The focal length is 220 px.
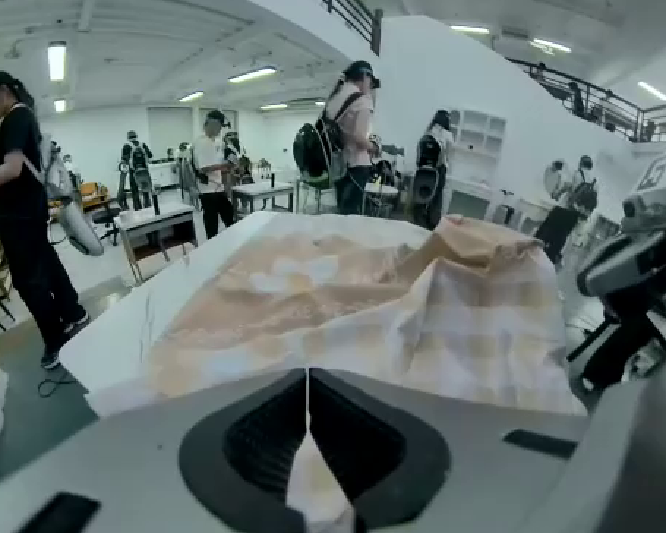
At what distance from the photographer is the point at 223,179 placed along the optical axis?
2083 mm

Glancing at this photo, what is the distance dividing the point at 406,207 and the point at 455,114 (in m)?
1.754

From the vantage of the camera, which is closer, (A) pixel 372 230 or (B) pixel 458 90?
(A) pixel 372 230

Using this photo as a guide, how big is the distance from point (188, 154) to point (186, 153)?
2.9 cm

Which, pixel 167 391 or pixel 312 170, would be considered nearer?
pixel 167 391

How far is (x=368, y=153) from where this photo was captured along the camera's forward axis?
4.848 ft

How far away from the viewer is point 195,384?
0.197 meters

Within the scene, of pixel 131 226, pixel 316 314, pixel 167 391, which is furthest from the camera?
pixel 131 226

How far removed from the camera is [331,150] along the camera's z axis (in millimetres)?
1398

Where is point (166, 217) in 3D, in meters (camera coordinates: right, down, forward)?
(-1.312, -0.388, 1.434)

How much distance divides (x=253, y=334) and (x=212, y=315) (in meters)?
0.079

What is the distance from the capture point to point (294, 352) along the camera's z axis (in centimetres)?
25.3

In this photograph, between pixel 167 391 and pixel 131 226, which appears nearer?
pixel 167 391

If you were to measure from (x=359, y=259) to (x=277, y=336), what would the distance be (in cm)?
24.2

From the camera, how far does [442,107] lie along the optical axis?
3002mm

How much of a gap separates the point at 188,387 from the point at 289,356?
11.9 centimetres

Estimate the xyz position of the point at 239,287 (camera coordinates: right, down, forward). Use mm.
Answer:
(-158, 37, 351)

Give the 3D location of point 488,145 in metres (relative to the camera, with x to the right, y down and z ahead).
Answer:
(2.480, -1.858, 2.875)

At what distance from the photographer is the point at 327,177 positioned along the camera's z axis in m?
1.430

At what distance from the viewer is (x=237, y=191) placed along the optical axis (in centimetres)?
223.9

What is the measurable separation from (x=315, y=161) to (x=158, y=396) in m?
1.495

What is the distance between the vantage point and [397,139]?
140.99 inches

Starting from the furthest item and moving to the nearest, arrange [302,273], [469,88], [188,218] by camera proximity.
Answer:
[469,88], [188,218], [302,273]
